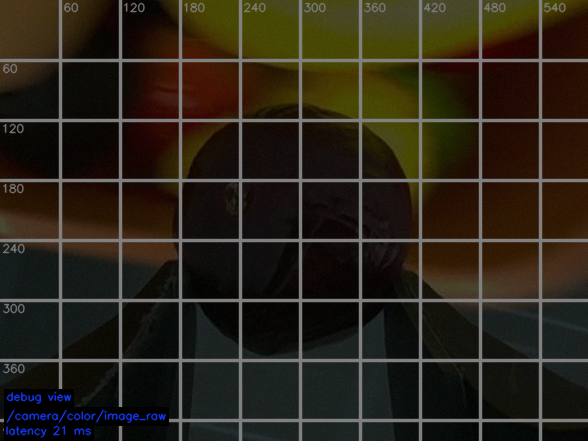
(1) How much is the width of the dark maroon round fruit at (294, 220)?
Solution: 5 cm
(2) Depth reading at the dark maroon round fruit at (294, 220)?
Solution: 12 cm
